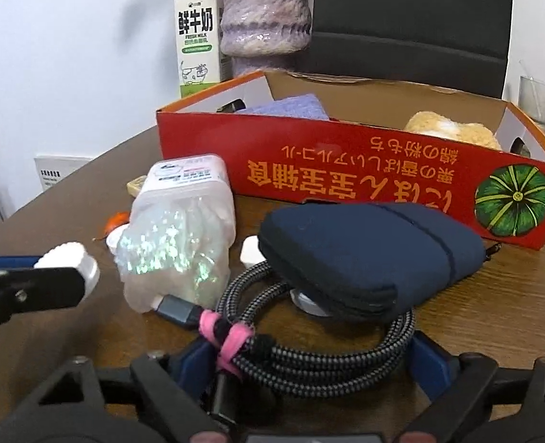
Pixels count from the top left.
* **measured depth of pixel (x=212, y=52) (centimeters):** 51.1
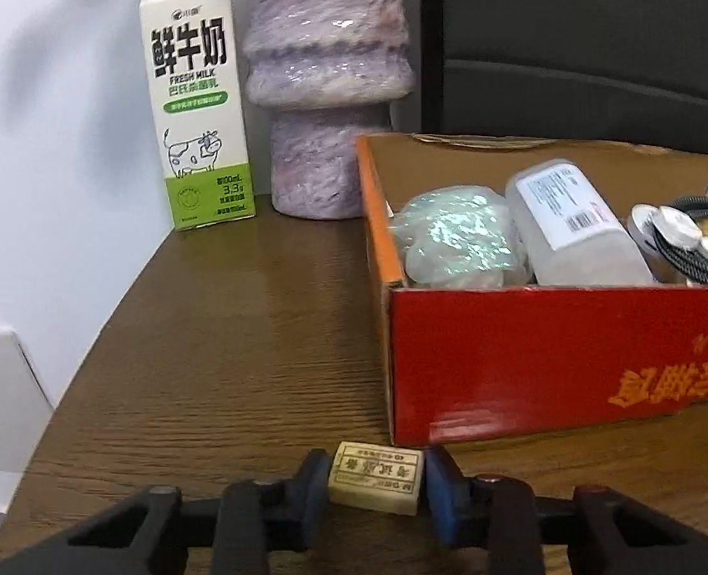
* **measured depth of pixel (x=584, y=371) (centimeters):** 15.4
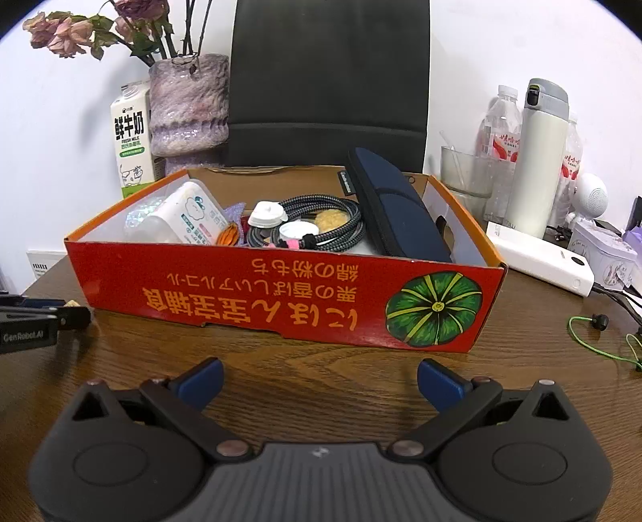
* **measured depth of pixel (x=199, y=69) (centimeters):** 29.5
